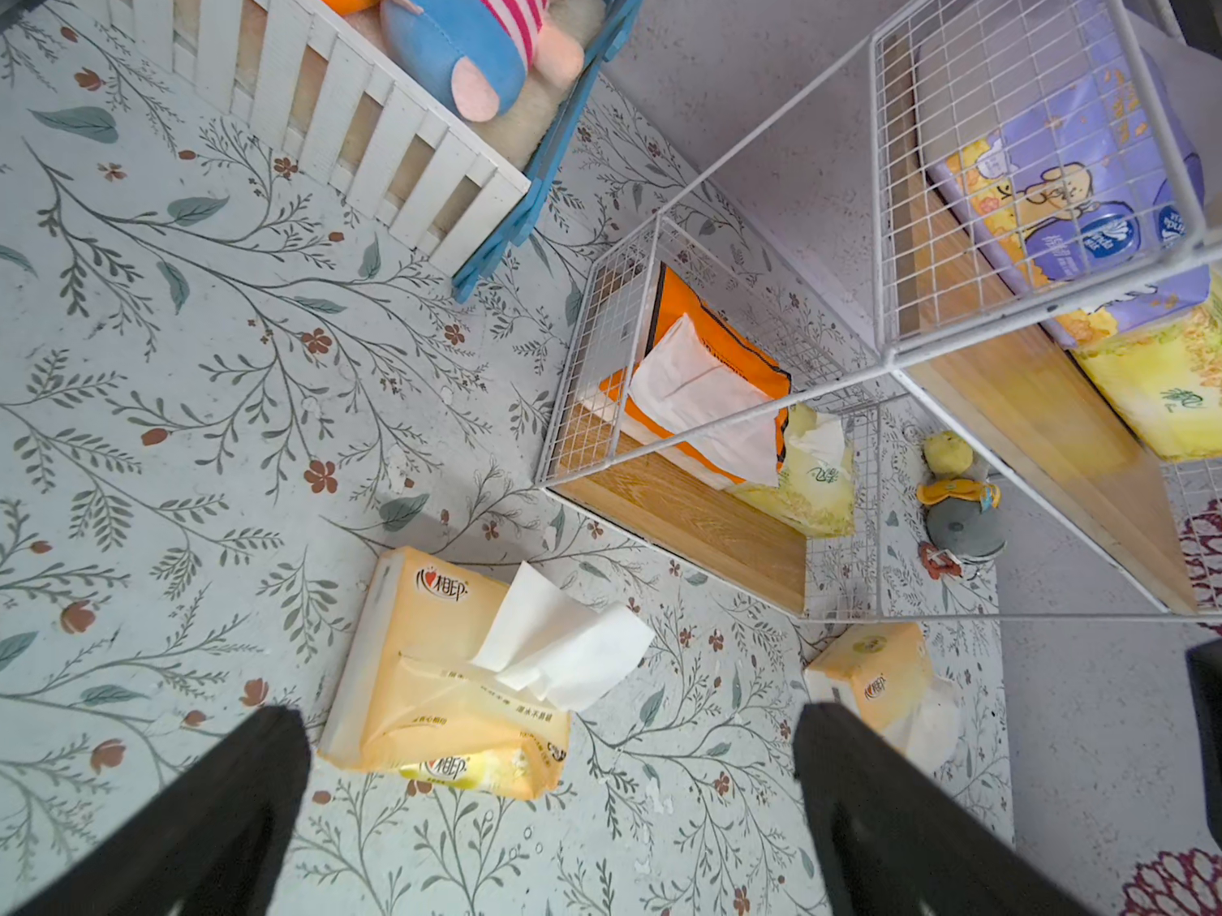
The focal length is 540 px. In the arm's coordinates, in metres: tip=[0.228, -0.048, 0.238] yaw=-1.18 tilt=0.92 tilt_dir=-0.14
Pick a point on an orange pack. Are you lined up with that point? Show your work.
Orange pack: at (681, 302)
Where the gripper would land if lowered vertically: (315, 644)
Gap right in the picture ~ 0.196 m
Gap up in the picture ~ 0.203 m
Picture right, in the arm's axes = (cos(yaw), sin(yaw)) = (cos(-1.18), sin(-1.18)) = (0.381, -0.925)
Picture up, in the arm's axes = (-sin(yaw), cos(yaw)) = (0.925, 0.381)
Move = gap right * picture right + gap up * picture up = 0.196 * (0.381, -0.925) + 0.203 * (0.925, 0.381) = (0.262, -0.104) m
Goal = tip + move = (0.228, -0.048) + (0.262, -0.104) = (0.490, -0.152) m
Length of the move = sqrt(0.262**2 + (-0.104)**2) = 0.282 m
Lined up (within 0.02 m)? 0.282 >= 0.02, so no
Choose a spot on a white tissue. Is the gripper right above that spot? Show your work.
White tissue: at (557, 650)
Where the gripper would land if lowered vertically: (315, 644)
Gap right in the picture ~ 0.097 m
Gap up in the picture ~ -0.003 m
Picture right, in the arm's axes = (cos(yaw), sin(yaw)) = (cos(-1.18), sin(-1.18)) = (0.381, -0.925)
Picture up, in the arm's axes = (-sin(yaw), cos(yaw)) = (0.925, 0.381)
Move = gap right * picture right + gap up * picture up = 0.097 * (0.381, -0.925) + (-0.003) * (0.925, 0.381) = (0.034, -0.091) m
Goal = tip + move = (0.228, -0.048) + (0.034, -0.091) = (0.262, -0.139) m
Length of the move = sqrt(0.034**2 + (-0.091)**2) = 0.097 m
Lined up (within 0.02 m)? 0.097 >= 0.02, so no
